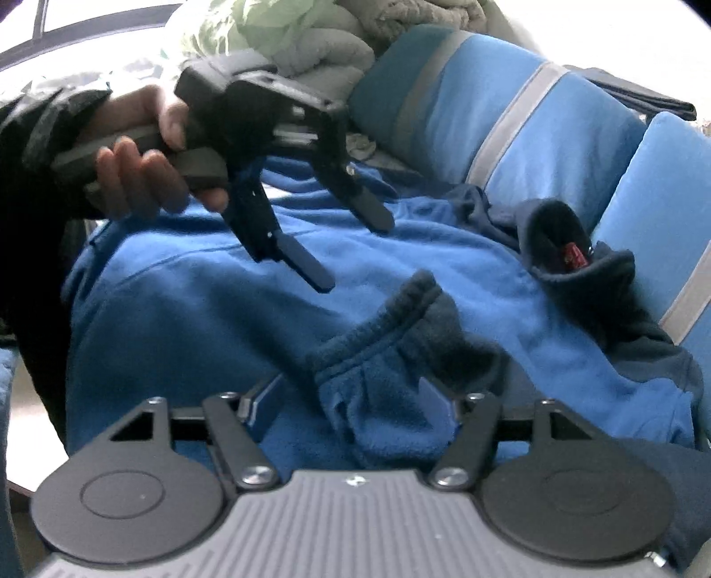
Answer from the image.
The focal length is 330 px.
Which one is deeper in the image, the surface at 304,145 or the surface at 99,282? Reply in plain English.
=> The surface at 99,282 is further away.
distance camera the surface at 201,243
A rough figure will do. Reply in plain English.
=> Depth: 28 centimetres.
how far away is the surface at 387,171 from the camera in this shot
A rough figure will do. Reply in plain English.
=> About 52 centimetres from the camera.
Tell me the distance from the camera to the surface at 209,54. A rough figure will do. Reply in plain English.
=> The camera is 43 centimetres from the surface at 209,54.
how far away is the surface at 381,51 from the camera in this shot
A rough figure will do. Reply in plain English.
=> About 60 centimetres.
